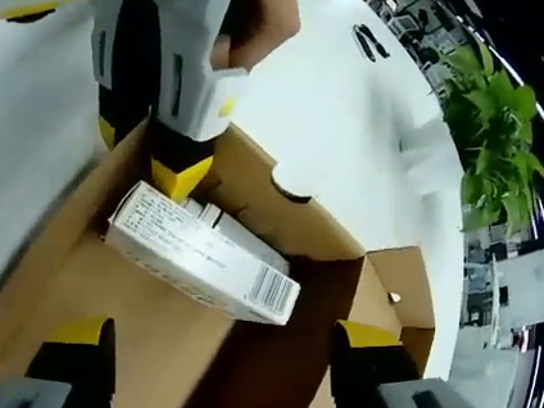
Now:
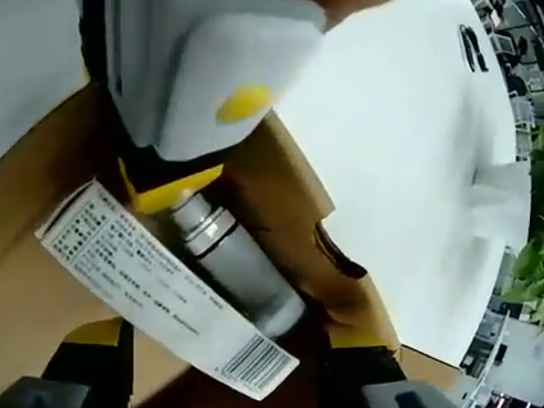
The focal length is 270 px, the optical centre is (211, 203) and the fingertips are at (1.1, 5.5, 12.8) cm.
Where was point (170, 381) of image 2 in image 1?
[215, 355]
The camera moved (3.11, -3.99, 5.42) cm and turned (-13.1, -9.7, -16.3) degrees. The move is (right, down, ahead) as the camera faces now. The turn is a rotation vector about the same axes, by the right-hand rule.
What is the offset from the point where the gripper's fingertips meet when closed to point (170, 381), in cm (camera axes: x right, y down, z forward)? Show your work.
Match in image 1: (215, 355)
Lens distortion: too large to triangulate
Depth by eye ≈ 15.4 cm
Right of the camera ≈ -2.8 cm
Down from the camera ≈ 12.2 cm
Offset = (right, down, depth) - fingertips = (-2.8, 12.2, 15.4) - (1.1, 5.5, 12.8) = (-3.9, 6.7, 2.6) cm
Would the fingertips close on that exact spot? no
